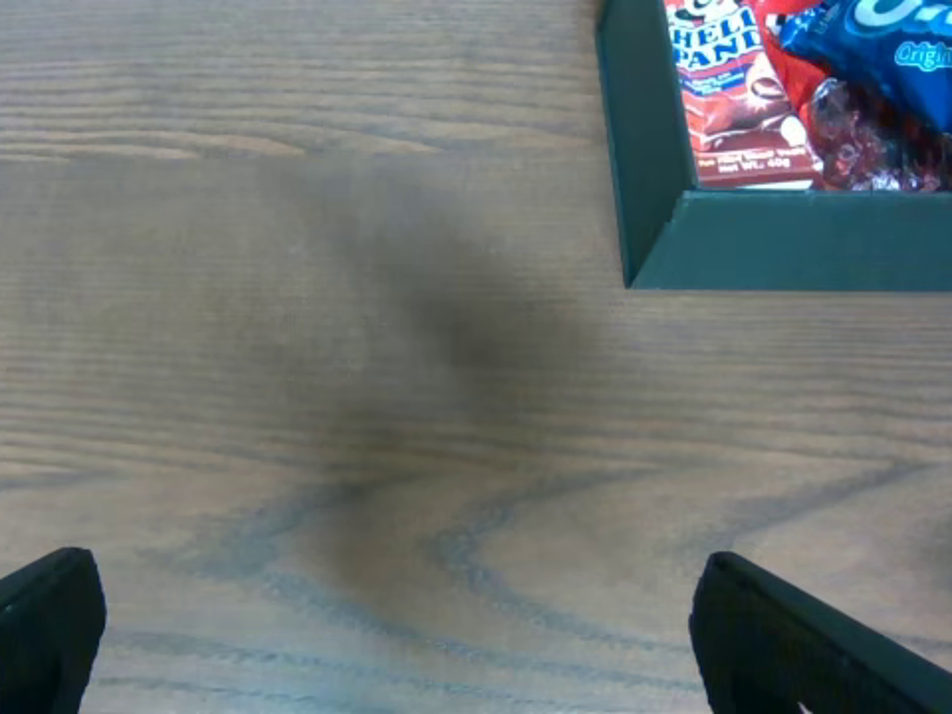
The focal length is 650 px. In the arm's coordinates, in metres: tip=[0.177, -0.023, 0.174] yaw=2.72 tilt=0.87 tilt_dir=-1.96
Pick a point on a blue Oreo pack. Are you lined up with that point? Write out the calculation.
Blue Oreo pack: pixel (923, 50)
Going straight down, the gripper lands at: (405, 620)
Offset right in the picture ≈ 0.224 m
Offset up in the picture ≈ 0.226 m
Picture right, in the arm's axes = (cos(yaw), sin(yaw)) = (cos(2.72), sin(2.72)) = (-0.912, 0.409)
Picture up, in the arm's axes = (-sin(yaw), cos(yaw)) = (-0.409, -0.912)
Move = offset right × picture right + offset up × picture up = 0.224 × (-0.912, 0.409) + 0.226 × (-0.409, -0.912) = (-0.297, -0.114) m
Target = tip + move = (0.177, -0.023) + (-0.297, -0.114) = (-0.120, -0.137) m
Distance to move = √((-0.297)² + (-0.114)²) = 0.318 m
Lined up (within 0.02 m)? 0.318 ≥ 0.02, so no
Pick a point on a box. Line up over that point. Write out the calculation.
Box: pixel (711, 238)
Going straight down, the gripper lands at: (405, 620)
Offset right in the picture ≈ 0.132 m
Offset up in the picture ≈ 0.150 m
Picture right, in the arm's axes = (cos(yaw), sin(yaw)) = (cos(2.72), sin(2.72)) = (-0.912, 0.409)
Picture up, in the arm's axes = (-sin(yaw), cos(yaw)) = (-0.409, -0.912)
Move = offset right × picture right + offset up × picture up = 0.132 × (-0.912, 0.409) + 0.150 × (-0.409, -0.912) = (-0.182, -0.083) m
Target = tip + move = (0.177, -0.023) + (-0.182, -0.083) = (-0.005, -0.106) m
Distance to move = √((-0.182)² + (-0.083)²) = 0.200 m
Lined up to begin with (within 0.02 m)? 0.200 ≥ 0.02, so no
